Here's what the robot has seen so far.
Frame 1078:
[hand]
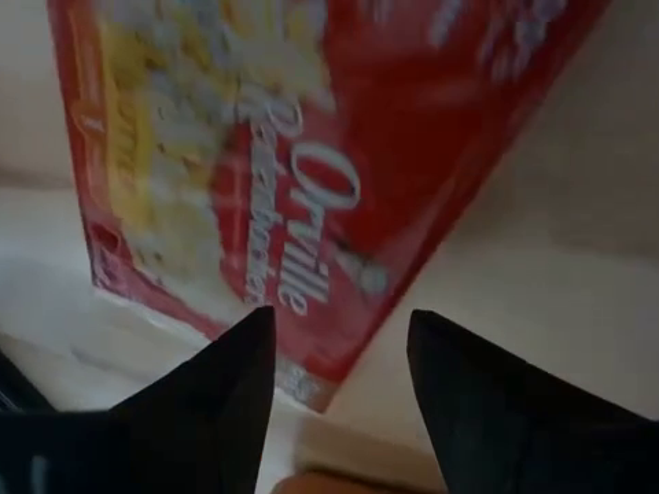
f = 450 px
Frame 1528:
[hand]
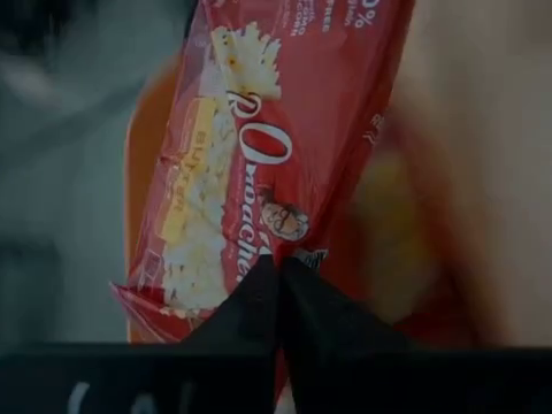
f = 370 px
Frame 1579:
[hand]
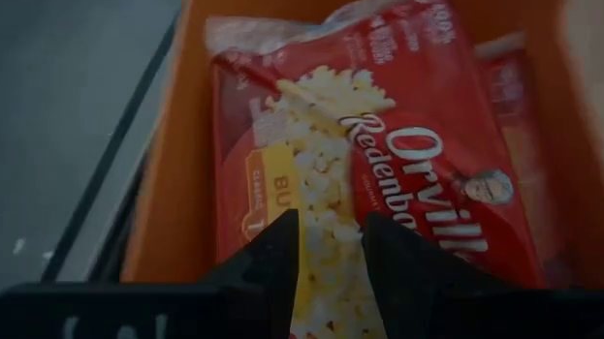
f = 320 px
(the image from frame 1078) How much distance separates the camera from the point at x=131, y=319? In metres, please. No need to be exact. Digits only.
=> 0.21
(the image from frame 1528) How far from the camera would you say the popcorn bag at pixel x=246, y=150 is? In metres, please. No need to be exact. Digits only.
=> 0.12
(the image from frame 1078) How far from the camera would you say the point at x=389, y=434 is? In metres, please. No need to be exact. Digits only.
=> 0.18
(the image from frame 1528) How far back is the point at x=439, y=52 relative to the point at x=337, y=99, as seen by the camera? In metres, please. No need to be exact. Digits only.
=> 0.17
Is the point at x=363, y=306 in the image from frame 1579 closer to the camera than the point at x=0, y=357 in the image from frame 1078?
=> Yes
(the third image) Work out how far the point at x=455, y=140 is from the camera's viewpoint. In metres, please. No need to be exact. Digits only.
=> 0.11
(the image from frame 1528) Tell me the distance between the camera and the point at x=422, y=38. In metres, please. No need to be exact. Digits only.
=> 0.29
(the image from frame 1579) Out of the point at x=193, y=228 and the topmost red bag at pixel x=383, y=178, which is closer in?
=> topmost red bag at pixel x=383, y=178
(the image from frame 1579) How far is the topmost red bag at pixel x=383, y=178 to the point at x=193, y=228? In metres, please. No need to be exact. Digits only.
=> 0.08
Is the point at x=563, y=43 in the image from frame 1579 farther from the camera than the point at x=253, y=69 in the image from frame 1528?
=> Yes
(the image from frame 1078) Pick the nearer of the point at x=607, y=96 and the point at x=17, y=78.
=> point at x=607, y=96
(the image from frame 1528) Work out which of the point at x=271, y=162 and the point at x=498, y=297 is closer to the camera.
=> point at x=271, y=162
